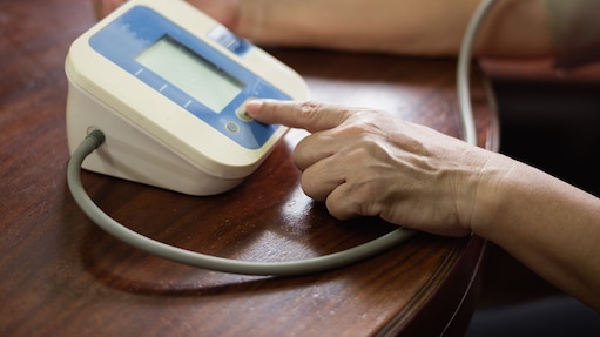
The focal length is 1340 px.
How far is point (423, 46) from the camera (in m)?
0.964
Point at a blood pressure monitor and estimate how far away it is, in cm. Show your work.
Pixel: (174, 96)
Edge pixels: (66, 61), (284, 132)
Apparent span = sqrt((284 - 66)^2 + (132 - 61)^2) = 229 px
Physical span ≈ 13.6 cm
Depth = focal length * physical span / apparent span = 1340 * 13.6 / 229 = 79.6 cm
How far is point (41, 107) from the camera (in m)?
0.878
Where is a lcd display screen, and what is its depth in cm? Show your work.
Pixel: (190, 73)
Edge pixels: (147, 48), (234, 98)
Apparent span = sqrt((234 - 147)^2 + (98 - 48)^2) = 100 px
Physical span ≈ 6.2 cm
Depth = focal length * physical span / apparent span = 1340 * 6.2 / 100 = 83.1 cm
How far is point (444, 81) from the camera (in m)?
0.934
